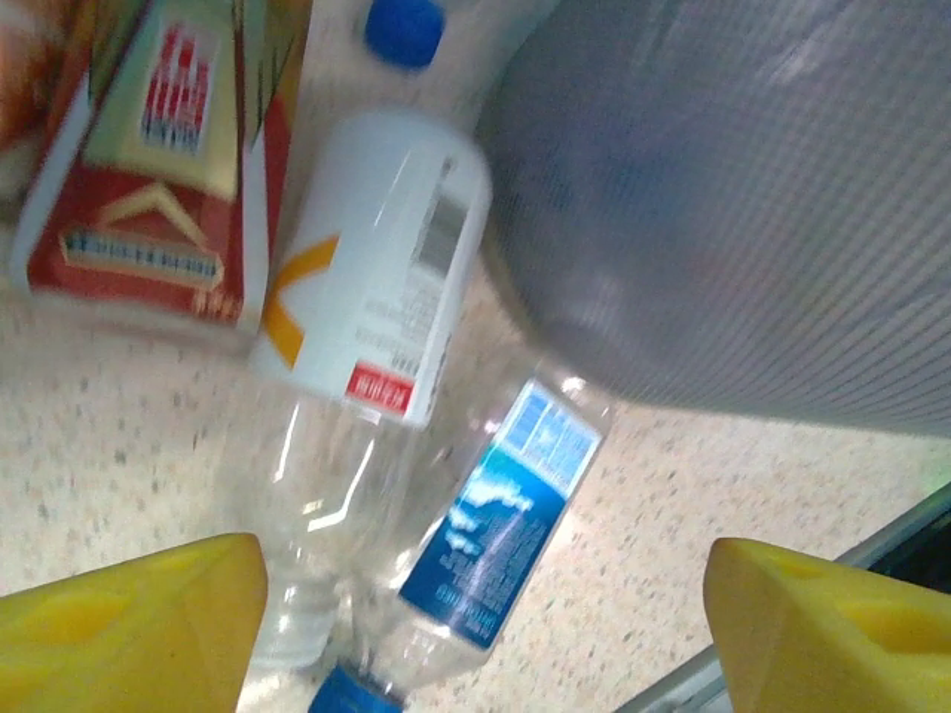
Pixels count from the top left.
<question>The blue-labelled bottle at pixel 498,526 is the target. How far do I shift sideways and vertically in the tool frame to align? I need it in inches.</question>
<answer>right: 0.2; down: 2.9</answer>
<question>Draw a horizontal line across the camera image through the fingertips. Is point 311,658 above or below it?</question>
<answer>below</answer>
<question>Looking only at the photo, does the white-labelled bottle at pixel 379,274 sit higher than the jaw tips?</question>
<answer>yes</answer>
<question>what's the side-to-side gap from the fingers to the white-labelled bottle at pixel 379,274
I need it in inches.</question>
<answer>left: 1.3</answer>
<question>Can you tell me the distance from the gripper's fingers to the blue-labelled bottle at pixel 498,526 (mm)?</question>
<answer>114</answer>
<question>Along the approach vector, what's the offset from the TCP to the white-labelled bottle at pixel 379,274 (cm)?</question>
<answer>10.6</answer>
